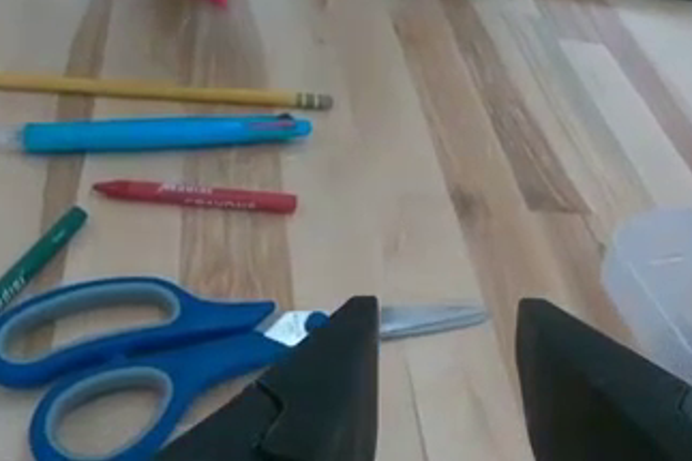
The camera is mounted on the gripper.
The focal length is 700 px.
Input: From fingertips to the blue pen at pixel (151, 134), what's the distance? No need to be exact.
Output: 251 millimetres.
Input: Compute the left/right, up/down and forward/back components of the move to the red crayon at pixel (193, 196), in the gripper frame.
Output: 96 millimetres to the left; 50 millimetres down; 196 millimetres forward.
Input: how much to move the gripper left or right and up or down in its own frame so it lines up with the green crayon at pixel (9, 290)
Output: 148 millimetres to the left; 63 millimetres down.
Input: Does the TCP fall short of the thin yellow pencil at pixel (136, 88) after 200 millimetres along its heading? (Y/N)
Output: Y.
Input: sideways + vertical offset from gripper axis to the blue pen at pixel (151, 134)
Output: 120 millimetres to the left; 27 millimetres down.
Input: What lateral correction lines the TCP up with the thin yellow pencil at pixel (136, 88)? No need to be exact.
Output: 137 millimetres to the left.
